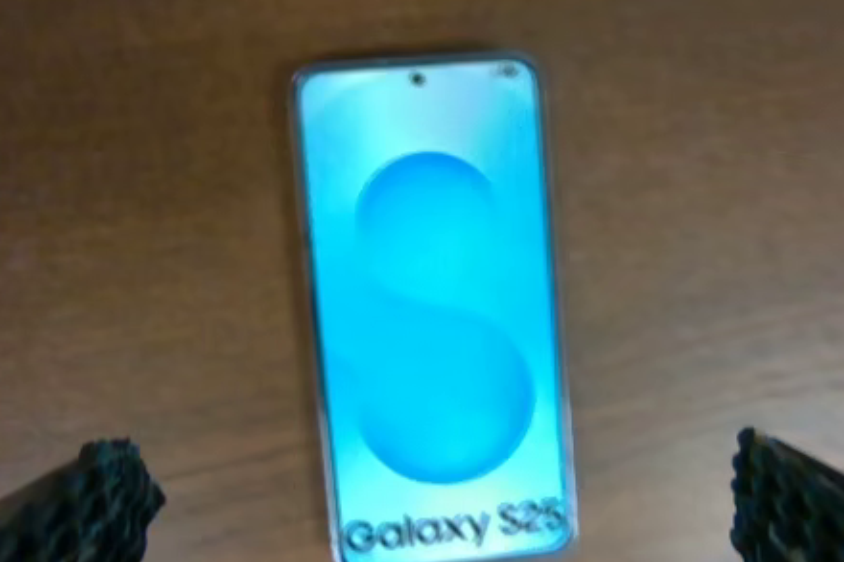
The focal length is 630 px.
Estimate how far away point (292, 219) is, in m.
0.182
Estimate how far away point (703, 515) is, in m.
0.198
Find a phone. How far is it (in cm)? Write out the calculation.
Location: (422, 167)
Opposite edges: (315, 323), (554, 302)
Size in pixels = sqrt((554 - 315)**2 + (323 - 302)**2) = 240 px
Actual size ~ 6.9 cm
Distance = focal length * actual size / size in pixels = 630 * 6.9 / 240 = 18.1 cm
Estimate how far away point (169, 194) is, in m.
0.178
